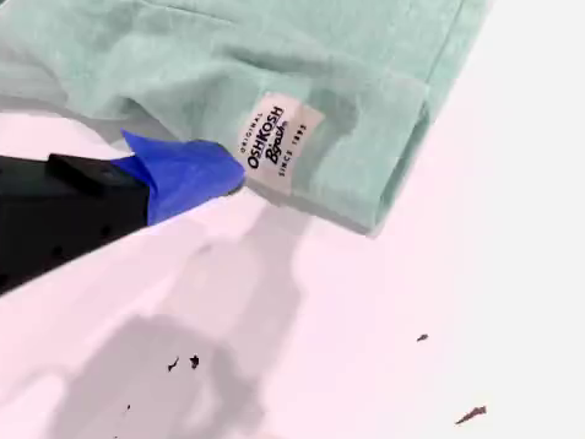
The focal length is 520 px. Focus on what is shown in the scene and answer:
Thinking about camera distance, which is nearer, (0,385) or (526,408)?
(526,408)

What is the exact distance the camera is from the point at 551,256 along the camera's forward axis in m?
0.121

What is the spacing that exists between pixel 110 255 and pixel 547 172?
122mm

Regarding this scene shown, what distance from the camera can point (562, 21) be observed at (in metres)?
0.133

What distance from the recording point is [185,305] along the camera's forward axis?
0.148 metres

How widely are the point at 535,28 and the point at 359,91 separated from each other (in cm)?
4.7

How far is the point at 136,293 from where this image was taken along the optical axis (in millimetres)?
154

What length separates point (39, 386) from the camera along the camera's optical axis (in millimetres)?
157

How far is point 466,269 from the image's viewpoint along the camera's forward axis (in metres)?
0.127

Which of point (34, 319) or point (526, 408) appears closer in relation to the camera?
point (526, 408)

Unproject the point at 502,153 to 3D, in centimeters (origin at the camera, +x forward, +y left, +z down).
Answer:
(13.0, -5.1, -1.8)

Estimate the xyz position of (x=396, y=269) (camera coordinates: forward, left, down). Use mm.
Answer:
(132, -26, 13)

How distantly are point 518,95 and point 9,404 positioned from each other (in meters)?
0.168

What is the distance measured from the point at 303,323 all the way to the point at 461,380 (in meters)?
0.039

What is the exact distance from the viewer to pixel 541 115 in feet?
0.424

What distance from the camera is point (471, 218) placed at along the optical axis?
129mm

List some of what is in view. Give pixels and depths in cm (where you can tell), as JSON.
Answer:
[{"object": "sewn label", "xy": [274, 140], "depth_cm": 13.8}, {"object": "tshirt", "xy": [184, 38]}]
